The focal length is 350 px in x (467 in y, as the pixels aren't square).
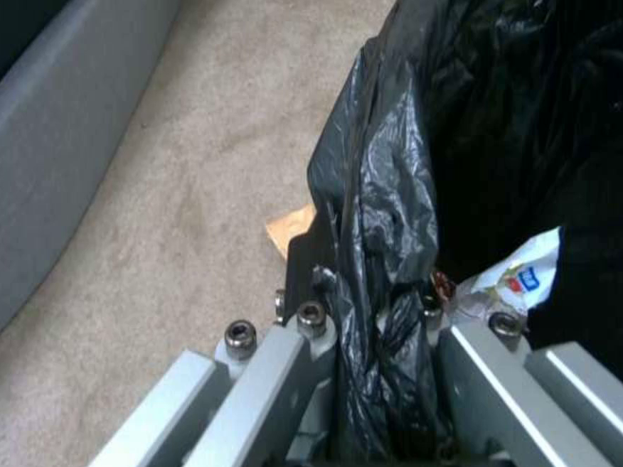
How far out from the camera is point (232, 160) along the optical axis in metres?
0.57

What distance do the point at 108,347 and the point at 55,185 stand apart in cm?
21.3

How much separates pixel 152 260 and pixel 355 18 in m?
0.55

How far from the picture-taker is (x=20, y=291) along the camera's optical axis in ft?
1.57

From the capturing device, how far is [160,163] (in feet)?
1.94

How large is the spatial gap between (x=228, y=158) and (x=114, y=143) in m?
0.22

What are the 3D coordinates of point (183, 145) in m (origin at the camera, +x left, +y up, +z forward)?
(0.228, 0.118, 0.604)

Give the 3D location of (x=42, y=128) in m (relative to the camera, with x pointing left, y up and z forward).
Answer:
(0.387, 0.113, 0.472)

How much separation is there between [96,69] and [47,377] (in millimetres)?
371

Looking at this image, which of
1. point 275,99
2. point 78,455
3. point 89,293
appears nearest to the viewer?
point 78,455

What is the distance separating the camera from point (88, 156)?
0.55 m

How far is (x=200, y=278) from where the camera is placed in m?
0.47

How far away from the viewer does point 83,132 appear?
0.54 m

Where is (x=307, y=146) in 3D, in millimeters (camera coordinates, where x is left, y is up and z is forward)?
(7, 107, 568)

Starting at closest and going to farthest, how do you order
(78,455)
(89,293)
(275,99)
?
(78,455) → (89,293) → (275,99)

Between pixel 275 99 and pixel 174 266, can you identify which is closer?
pixel 174 266

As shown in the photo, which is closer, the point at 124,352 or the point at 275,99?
the point at 124,352

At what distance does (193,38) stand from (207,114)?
0.21m

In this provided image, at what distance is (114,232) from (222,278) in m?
0.21

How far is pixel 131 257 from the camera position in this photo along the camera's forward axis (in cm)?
50.6

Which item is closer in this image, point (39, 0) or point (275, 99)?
point (39, 0)

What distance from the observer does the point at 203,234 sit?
0.51 meters

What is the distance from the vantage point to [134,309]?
46.5 cm
